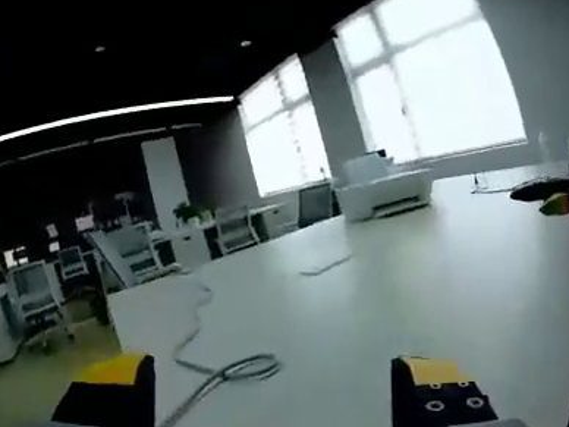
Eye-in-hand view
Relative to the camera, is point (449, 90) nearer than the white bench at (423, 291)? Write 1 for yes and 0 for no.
0

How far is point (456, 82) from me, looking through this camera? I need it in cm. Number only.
229.8

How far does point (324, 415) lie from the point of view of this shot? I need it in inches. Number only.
9.5

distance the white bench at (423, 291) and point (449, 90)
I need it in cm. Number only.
263.4

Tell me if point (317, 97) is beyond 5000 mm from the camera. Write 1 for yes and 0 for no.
0

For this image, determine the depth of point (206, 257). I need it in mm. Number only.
3318

